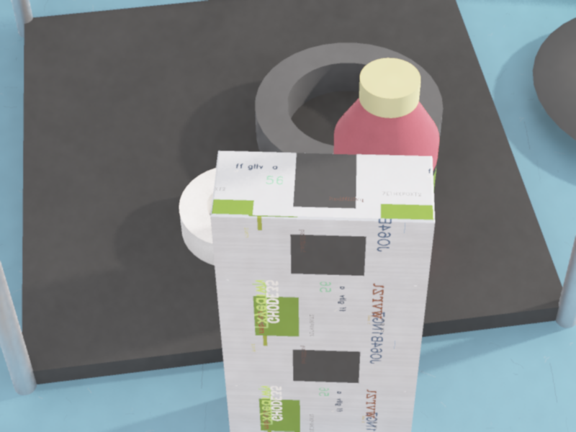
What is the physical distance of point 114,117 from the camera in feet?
2.56

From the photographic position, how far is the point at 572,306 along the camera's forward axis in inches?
26.12

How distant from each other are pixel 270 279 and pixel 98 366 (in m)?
0.17

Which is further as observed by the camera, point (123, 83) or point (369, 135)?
point (123, 83)

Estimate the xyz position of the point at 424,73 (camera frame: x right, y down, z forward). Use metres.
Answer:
(0.086, -0.089, 0.766)

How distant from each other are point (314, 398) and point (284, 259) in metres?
0.10

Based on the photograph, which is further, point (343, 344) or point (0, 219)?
point (0, 219)

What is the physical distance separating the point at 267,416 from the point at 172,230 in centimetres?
15.6

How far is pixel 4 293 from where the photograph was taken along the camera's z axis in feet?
1.94

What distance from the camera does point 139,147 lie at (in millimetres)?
760

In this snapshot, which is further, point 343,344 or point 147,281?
point 147,281

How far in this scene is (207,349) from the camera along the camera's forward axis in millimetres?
657

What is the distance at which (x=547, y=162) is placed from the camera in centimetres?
76.4

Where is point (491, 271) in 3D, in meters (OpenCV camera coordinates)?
(0.115, 0.032, 0.690)

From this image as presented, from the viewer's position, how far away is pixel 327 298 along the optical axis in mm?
527

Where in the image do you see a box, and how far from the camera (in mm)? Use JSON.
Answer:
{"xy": [322, 288], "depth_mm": 522}

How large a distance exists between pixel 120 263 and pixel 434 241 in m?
0.18

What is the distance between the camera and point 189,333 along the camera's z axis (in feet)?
2.18
